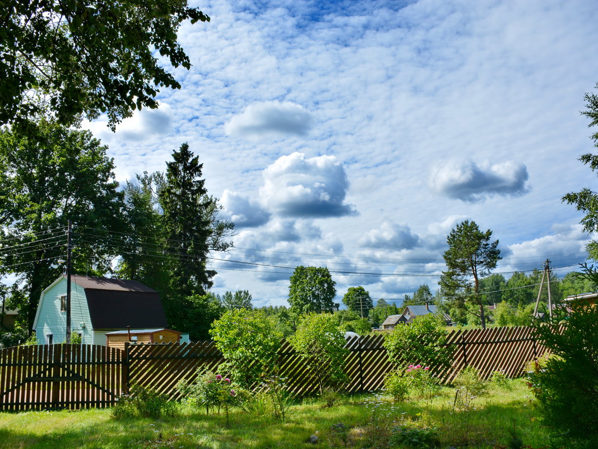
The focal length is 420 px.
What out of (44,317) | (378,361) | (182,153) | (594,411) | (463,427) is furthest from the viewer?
(182,153)

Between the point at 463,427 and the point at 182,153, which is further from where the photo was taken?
the point at 182,153

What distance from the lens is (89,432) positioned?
6.90 metres

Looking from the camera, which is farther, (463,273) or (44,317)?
(463,273)

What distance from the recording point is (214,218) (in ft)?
139

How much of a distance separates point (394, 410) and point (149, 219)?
109 ft

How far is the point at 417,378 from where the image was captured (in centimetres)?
933

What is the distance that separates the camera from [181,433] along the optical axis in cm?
630

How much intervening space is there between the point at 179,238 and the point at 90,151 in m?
10.5

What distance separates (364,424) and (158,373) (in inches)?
201

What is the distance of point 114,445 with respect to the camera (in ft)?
19.2

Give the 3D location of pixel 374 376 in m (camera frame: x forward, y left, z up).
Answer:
(10.40, -1.87, -3.77)

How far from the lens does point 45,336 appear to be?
3027 cm

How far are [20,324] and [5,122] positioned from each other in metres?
33.0

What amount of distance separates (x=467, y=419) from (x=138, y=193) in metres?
39.3

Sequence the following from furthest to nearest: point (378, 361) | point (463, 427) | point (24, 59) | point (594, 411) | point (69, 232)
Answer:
point (69, 232) > point (378, 361) > point (24, 59) > point (463, 427) > point (594, 411)

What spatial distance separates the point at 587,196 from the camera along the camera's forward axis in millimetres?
19514

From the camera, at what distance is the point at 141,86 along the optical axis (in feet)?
24.7

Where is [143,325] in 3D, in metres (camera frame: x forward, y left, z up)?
(30.30, 11.17, -7.29)

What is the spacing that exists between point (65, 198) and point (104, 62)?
29.5 m

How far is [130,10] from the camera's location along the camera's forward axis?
729cm

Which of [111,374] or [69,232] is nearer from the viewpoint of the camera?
[111,374]

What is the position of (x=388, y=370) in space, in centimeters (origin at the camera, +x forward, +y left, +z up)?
(1053, -225, -367)
